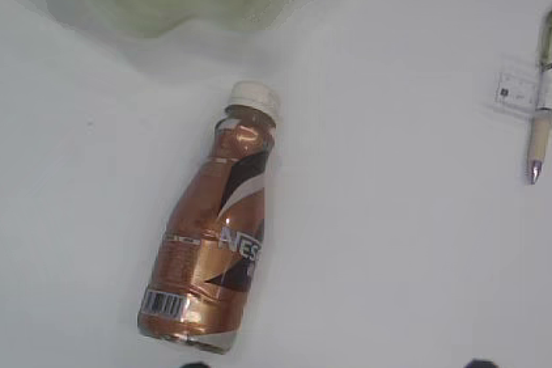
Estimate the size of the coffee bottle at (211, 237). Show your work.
Real size ~ 16.1 cm
Edge pixels: (183, 341), (253, 84)
Apparent size = sqrt((253 - 183)**2 + (341 - 84)**2) = 266 px
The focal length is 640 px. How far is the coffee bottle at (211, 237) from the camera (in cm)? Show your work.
Distance = focal length * real size / apparent size = 640 * 16.1 / 266 = 38.7 cm
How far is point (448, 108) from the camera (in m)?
0.46
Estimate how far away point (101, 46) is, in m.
0.43
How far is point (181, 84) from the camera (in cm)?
43.1
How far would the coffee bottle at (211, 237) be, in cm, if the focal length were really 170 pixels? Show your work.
Distance = focal length * real size / apparent size = 170 * 16.1 / 266 = 10.3 cm
